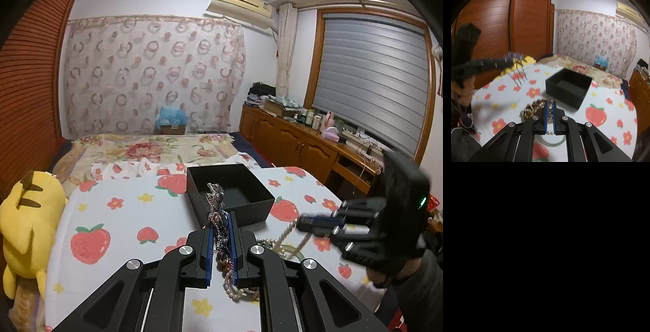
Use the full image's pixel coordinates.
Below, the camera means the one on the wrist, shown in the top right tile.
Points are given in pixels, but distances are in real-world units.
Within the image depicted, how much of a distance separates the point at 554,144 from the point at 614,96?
1.025ft

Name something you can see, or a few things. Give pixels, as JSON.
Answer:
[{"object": "pearl necklace", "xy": [550, 109]}, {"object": "pale green bangle", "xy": [551, 140]}, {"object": "black box", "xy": [568, 87]}, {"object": "comb", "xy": [516, 67]}]

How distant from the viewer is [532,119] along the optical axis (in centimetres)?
7.7

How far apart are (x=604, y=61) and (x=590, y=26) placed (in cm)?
96.4

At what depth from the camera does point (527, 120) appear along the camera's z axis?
74 millimetres

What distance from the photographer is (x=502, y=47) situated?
2.306 feet

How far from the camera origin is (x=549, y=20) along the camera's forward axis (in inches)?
39.88

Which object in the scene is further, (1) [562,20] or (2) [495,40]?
(1) [562,20]

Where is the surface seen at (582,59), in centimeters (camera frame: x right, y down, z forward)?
(89.4, -67.9, 193.6)

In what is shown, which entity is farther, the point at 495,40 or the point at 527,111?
the point at 495,40

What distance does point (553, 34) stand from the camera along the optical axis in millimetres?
1983

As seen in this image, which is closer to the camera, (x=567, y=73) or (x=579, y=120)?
(x=579, y=120)

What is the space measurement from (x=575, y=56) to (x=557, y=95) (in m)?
2.078

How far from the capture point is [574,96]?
0.645 feet

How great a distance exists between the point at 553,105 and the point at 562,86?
20.9cm

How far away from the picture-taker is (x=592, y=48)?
160.3 cm

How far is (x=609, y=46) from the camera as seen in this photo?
1.300 m

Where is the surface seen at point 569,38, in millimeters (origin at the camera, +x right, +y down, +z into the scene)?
(537, -1296, 1830)
